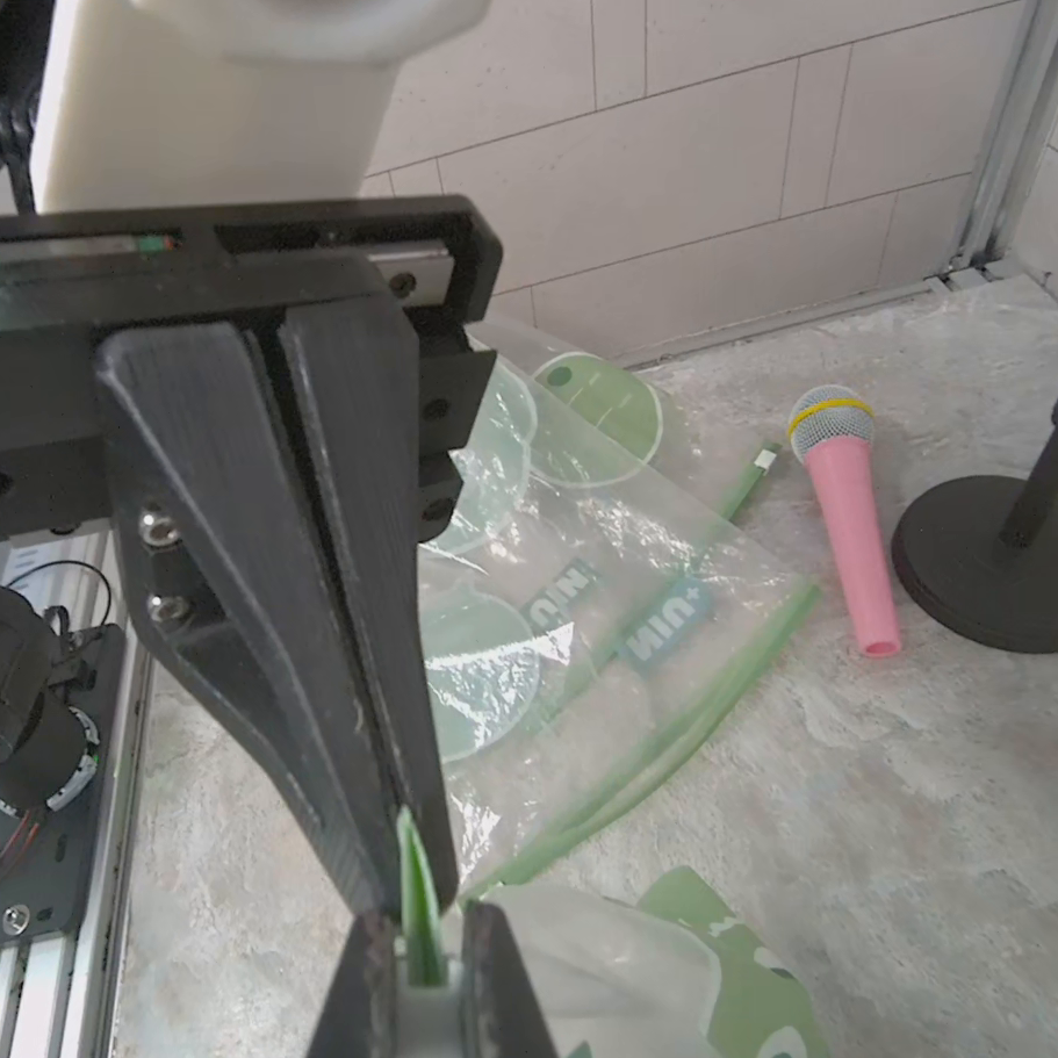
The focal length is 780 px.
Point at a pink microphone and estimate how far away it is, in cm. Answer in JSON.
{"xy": [842, 505], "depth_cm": 48.7}
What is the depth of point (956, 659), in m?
0.448
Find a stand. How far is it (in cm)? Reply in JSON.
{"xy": [1013, 567], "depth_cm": 45.8}
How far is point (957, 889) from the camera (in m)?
0.379
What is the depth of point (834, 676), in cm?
45.7
